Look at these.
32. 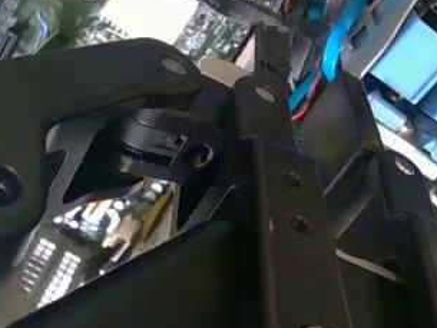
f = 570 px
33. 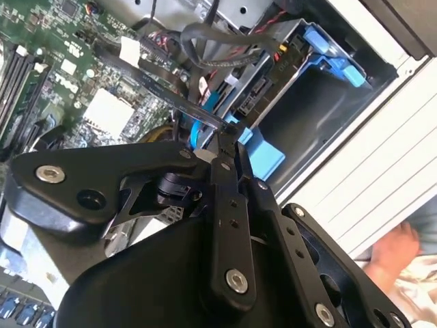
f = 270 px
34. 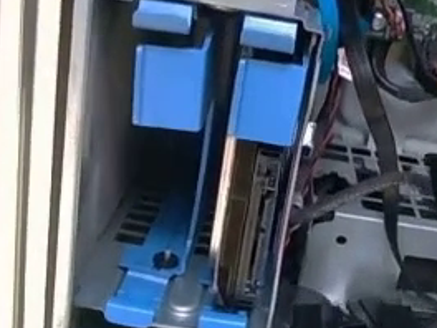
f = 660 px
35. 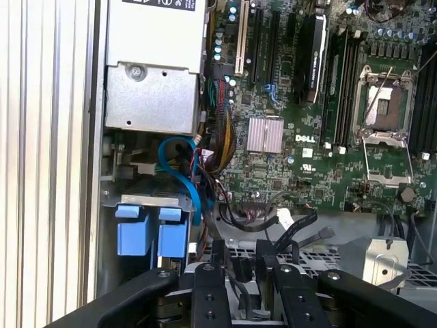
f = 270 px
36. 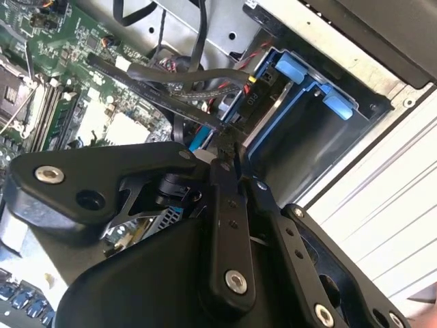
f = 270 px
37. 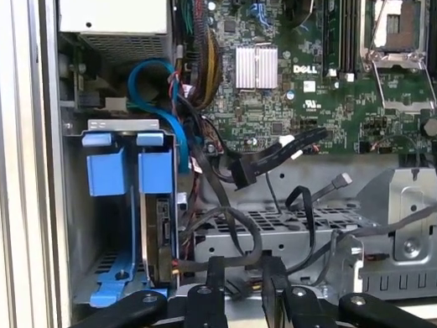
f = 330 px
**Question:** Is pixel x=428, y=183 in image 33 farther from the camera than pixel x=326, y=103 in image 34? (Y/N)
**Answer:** Y.

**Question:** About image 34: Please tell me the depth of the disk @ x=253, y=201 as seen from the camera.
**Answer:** ~8.7 inches.

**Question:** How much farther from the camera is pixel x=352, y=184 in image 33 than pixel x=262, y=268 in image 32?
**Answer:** 12.5 inches.

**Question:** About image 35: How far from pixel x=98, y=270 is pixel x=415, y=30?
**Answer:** ~17.7 inches.

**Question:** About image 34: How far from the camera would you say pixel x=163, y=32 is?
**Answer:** ~7.9 inches.

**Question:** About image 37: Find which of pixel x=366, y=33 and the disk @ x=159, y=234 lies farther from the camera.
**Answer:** Pixel x=366, y=33.

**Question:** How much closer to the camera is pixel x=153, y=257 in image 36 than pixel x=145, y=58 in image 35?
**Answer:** 4.6 inches.

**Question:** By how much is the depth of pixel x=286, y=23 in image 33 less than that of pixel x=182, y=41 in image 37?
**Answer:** 5.9 inches.

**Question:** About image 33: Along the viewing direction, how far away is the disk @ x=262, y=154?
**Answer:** ~7.7 inches.

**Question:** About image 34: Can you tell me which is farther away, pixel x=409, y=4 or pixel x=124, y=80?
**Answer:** Pixel x=409, y=4.

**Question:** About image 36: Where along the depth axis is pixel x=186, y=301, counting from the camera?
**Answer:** ~2.5 inches.

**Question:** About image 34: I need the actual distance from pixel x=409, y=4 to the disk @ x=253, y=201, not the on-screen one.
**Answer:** ~6.1 inches.

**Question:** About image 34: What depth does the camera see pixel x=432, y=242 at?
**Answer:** ~10.9 inches.

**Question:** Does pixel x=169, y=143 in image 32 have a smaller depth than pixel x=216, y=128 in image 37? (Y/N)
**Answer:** Y.

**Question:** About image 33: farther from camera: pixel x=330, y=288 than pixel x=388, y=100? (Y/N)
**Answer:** N.

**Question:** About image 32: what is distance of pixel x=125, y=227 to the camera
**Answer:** ~16.4 inches.

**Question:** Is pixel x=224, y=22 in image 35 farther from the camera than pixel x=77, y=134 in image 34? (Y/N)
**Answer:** Y.

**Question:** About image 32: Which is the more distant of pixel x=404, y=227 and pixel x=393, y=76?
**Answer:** Pixel x=393, y=76.

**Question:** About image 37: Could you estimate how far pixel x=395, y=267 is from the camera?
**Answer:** ~11.7 inches.

